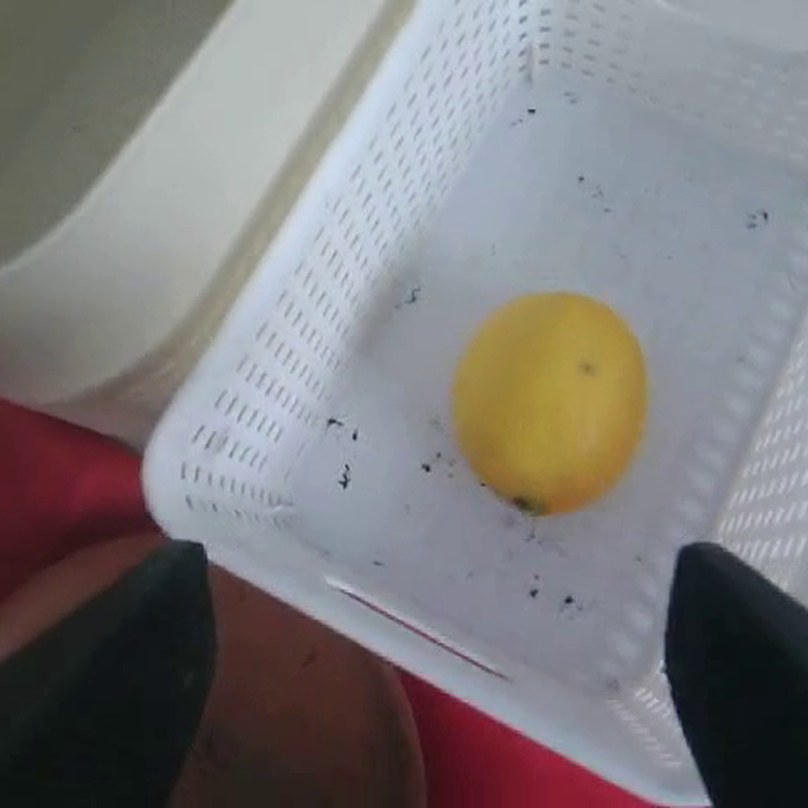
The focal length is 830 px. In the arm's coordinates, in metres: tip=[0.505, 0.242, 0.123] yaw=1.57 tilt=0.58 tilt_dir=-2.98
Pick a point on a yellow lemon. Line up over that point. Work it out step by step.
Yellow lemon: at (551, 374)
Where the gripper would land: (480, 574)
Offset right in the picture ≈ 0.020 m
Offset up in the picture ≈ 0.055 m
Picture right, in the arm's axes = (cos(yaw), sin(yaw)) = (cos(1.57), sin(1.57)) = (0.001, 1.000)
Picture up, in the arm's axes = (-sin(yaw), cos(yaw)) = (-1.000, 0.001)
Move = offset right × picture right + offset up × picture up = 0.020 × (0.001, 1.000) + 0.055 × (-1.000, 0.001) = (-0.055, 0.020) m
New position = tip + move = (0.505, 0.242) + (-0.055, 0.020) = (0.450, 0.262) m
Distance to move = √((-0.055)² + 0.020²) = 0.059 m
Lined up to begin with (within 0.02 m)? 0.059 ≥ 0.02, so no
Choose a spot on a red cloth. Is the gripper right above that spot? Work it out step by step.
Red cloth: at (15, 489)
Where the gripper would land: (480, 574)
Offset right in the picture ≈ -0.154 m
Offset up in the picture ≈ 0.026 m
Picture right, in the arm's axes = (cos(yaw), sin(yaw)) = (cos(1.57), sin(1.57)) = (0.001, 1.000)
Picture up, in the arm's axes = (-sin(yaw), cos(yaw)) = (-1.000, 0.001)
Move = offset right × picture right + offset up × picture up = -0.154 × (0.001, 1.000) + 0.026 × (-1.000, 0.001) = (-0.026, -0.154) m
New position = tip + move = (0.505, 0.242) + (-0.026, -0.154) = (0.479, 0.088) m
Distance to move = √((-0.026)² + (-0.154)²) = 0.156 m
Lined up (within 0.02 m)? 0.156 ≥ 0.02, so no
